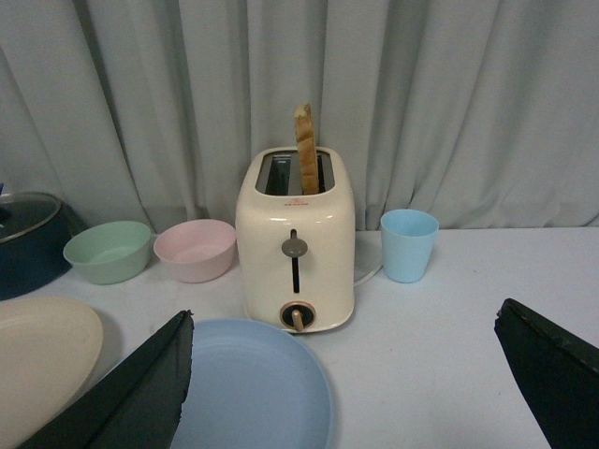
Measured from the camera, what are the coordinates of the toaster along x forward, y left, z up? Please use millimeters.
[363, 4, -9]
